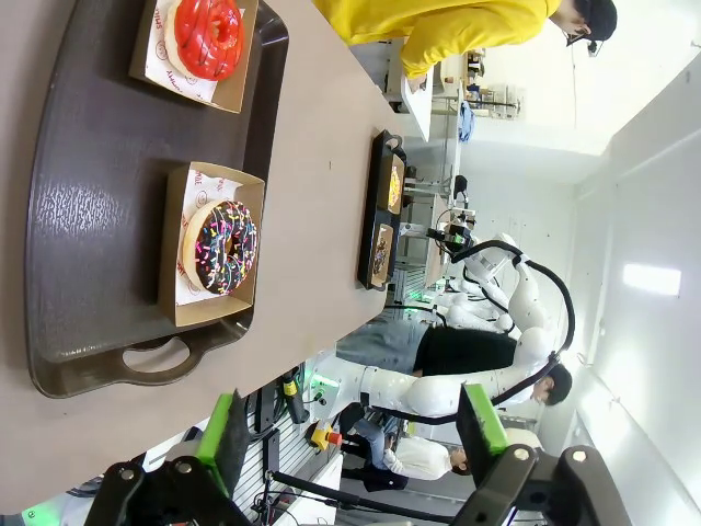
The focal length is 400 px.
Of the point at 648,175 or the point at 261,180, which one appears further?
the point at 648,175

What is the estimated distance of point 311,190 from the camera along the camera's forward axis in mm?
630

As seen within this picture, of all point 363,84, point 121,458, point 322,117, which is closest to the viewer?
point 121,458

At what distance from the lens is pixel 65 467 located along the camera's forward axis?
0.237 metres

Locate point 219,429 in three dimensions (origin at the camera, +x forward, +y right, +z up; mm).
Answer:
(109, -39, -48)

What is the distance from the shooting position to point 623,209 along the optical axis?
3165mm

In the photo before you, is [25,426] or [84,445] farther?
[84,445]

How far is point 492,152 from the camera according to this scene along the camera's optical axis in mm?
4449

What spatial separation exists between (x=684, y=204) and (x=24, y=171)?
3246 mm

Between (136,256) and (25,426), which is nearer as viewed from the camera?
(25,426)

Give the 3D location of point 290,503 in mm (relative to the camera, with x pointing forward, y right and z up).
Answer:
(998, -170, -677)

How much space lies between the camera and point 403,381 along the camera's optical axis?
1101mm

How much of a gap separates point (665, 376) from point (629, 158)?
2190mm

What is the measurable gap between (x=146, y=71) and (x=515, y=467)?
330 millimetres

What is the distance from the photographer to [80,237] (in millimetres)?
249

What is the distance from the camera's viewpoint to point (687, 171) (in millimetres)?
2043

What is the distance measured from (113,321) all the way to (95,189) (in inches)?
4.36

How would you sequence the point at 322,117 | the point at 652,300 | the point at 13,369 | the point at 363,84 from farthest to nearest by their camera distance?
1. the point at 652,300
2. the point at 363,84
3. the point at 322,117
4. the point at 13,369

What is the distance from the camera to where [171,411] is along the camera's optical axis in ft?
1.214

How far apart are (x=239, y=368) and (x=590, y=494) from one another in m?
0.473

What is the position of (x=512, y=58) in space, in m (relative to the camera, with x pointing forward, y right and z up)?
(4.181, 2.019, 2.610)

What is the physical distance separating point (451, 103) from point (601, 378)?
3.193 metres

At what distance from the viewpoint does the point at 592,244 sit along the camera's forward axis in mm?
3914
